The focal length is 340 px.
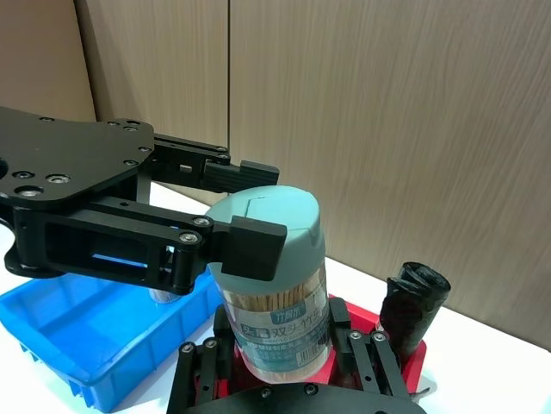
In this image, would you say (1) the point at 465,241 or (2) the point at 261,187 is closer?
(2) the point at 261,187

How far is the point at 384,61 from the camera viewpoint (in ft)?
1.435

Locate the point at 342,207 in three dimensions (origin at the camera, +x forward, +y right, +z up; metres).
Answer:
(0.555, 0.112, 0.000)

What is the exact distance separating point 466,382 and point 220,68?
1.911 feet

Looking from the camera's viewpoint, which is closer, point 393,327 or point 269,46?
point 393,327

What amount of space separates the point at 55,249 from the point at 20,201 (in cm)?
1.6

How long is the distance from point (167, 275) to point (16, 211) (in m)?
0.041

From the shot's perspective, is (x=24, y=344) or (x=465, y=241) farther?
(x=465, y=241)

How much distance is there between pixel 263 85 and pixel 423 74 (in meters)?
0.243

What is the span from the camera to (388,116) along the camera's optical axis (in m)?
0.460

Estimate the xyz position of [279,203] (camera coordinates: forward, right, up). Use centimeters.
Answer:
(12.9, 0.2, 0.1)

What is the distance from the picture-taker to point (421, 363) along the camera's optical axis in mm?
346

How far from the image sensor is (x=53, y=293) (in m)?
0.424

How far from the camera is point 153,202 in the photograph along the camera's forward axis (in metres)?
0.726

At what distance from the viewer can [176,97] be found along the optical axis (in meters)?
0.662

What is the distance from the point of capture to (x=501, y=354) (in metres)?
0.448

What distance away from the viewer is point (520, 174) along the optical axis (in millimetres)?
402
